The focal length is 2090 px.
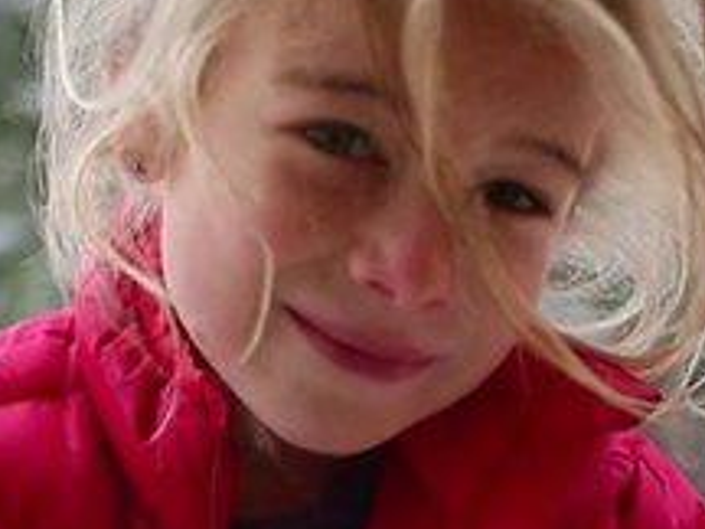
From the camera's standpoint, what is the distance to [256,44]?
29.0 inches

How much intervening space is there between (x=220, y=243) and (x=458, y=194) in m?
0.10

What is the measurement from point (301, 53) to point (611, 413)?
206 mm

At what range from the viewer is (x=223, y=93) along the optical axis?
0.75 metres

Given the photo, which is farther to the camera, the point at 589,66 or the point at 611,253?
the point at 611,253

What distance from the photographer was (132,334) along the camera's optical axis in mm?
827

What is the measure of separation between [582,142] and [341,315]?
105mm

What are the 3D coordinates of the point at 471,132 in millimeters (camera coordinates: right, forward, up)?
(40, 713, 45)

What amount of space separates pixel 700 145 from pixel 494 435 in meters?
0.16

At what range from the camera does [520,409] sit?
2.72 feet

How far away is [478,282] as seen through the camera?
2.39ft

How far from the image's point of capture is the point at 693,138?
725 millimetres

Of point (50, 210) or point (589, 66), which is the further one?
point (50, 210)

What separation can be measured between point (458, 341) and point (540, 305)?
6 cm

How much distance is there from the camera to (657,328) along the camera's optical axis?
2.82ft

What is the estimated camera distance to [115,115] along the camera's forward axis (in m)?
0.78

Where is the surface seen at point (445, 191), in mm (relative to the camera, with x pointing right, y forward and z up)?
(31, 701, 24)

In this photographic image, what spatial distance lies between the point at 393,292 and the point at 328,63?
0.27ft

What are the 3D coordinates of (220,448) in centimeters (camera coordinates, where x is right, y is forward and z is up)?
(-5, 80, -7)

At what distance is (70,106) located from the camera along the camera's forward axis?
2.79 feet
